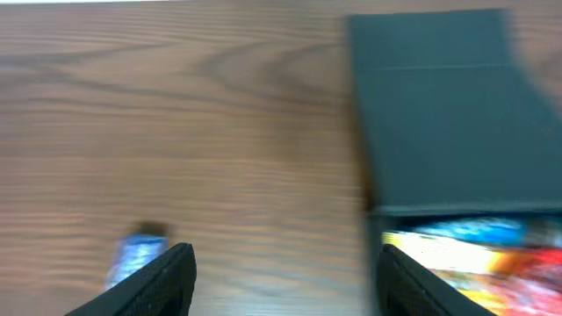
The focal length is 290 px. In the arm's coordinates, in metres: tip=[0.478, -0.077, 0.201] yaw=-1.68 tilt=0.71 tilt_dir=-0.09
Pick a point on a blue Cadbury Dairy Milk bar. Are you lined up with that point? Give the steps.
Blue Cadbury Dairy Milk bar: pixel (141, 247)
Spot straight below the gripper: (285, 240)
Gap right in the image ≈ -0.140 m
Gap up in the image ≈ -0.007 m
Image right, in the arm's axes = (cos(yaw), sin(yaw)) = (cos(-1.68), sin(-1.68)) = (-0.109, -0.994)
Image up, in the arm's axes = (-sin(yaw), cos(yaw)) = (0.994, -0.109)
Move = gap right × image right + gap up × image up = -0.140 × (-0.109, -0.994) + (-0.007) × (0.994, -0.109) = (0.008, 0.140) m
Goal = tip + move = (0.478, -0.077) + (0.008, 0.140) = (0.486, 0.063) m
Length of the move = √(0.008² + 0.140²) = 0.140 m
Lined up (within 0.02 m)? 0.140 ≥ 0.02, so no
